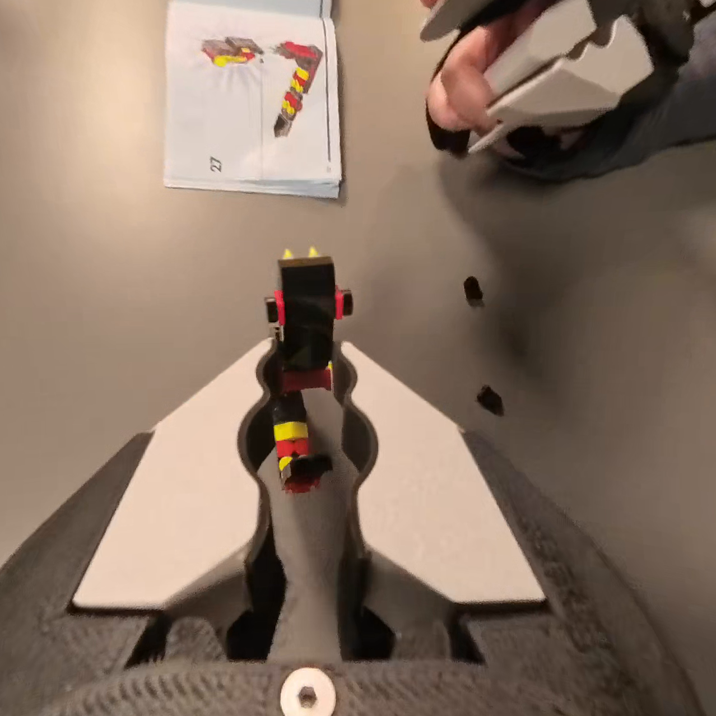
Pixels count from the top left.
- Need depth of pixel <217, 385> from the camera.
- The camera is 107 mm from pixel <217, 385>.
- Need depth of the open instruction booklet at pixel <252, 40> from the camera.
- The camera is 288 mm from the open instruction booklet at pixel <252, 40>.
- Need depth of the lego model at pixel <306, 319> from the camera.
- The camera is 138 mm from the lego model at pixel <306, 319>.
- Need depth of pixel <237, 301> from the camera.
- The camera is 248 mm from pixel <237, 301>.
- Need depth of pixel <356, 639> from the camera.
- The camera is 209 mm from pixel <356, 639>.
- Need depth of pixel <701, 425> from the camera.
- The camera is 295 mm from pixel <701, 425>.
